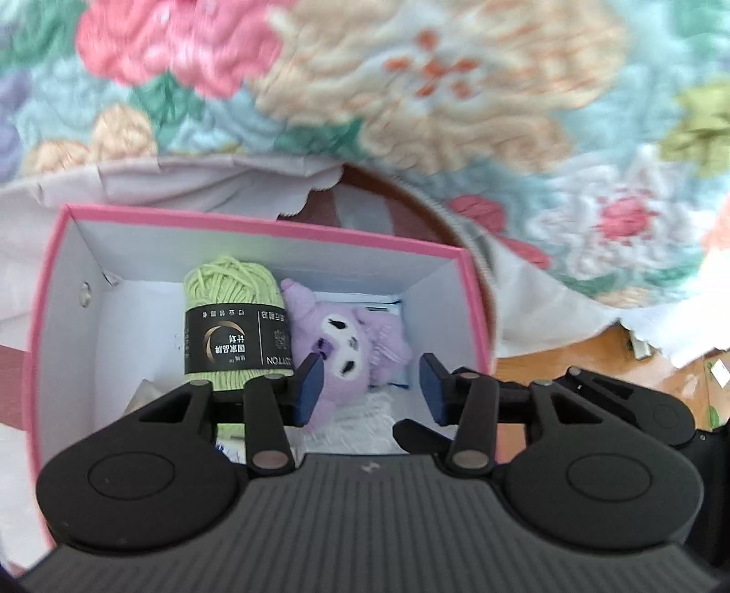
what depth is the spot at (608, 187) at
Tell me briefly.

The spot at (608, 187) sits about 16.4 centimeters away.

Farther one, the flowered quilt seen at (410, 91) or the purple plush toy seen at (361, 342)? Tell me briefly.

It would be the purple plush toy.

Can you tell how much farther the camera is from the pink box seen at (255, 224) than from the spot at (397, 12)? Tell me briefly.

Just about 9.5 centimeters.

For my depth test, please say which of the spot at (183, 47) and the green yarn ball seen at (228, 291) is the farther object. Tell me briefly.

I think the green yarn ball seen at (228, 291).

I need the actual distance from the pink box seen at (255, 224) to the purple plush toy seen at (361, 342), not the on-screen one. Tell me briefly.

It's about 11.5 centimeters.

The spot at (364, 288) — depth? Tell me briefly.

It's roughly 30.3 centimeters from the lens.

